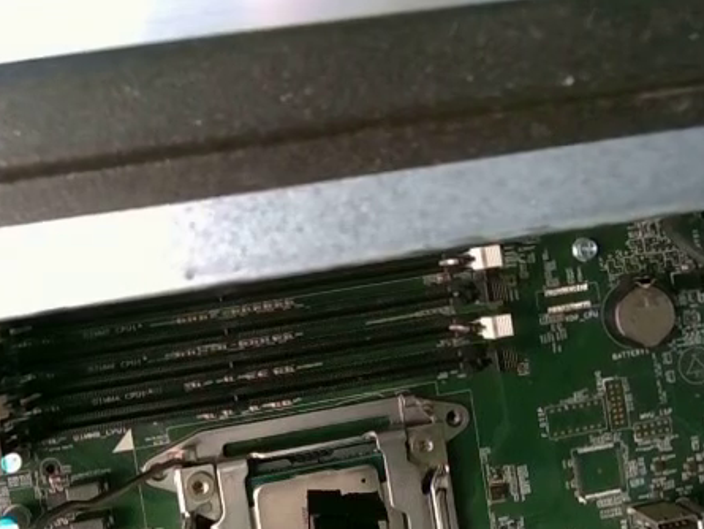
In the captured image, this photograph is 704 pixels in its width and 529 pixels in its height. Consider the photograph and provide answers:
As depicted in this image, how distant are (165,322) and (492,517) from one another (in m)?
0.121

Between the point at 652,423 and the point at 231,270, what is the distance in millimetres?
207

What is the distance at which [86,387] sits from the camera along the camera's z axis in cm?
18.4

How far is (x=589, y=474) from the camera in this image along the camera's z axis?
0.694 feet

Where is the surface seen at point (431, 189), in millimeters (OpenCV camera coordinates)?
(6, -6, 50)

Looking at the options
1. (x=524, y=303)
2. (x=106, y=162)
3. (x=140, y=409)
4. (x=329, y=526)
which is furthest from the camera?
(x=524, y=303)

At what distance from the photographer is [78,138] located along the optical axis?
44 millimetres

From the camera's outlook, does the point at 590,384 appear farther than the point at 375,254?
Yes

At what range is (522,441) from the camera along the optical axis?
20.8cm

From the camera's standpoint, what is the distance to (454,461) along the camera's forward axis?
0.204 meters

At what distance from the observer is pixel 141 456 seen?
18.8 centimetres

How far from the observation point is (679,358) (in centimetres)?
21.8

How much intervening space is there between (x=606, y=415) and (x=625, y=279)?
0.148ft

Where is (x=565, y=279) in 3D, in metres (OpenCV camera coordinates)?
(0.070, 0.005, 0.212)

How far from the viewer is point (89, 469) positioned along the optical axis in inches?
7.29

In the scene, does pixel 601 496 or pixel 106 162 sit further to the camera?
pixel 601 496

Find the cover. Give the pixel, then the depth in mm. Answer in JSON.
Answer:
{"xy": [415, 445], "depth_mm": 195}

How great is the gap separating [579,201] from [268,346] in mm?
151

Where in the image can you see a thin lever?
(119,493)
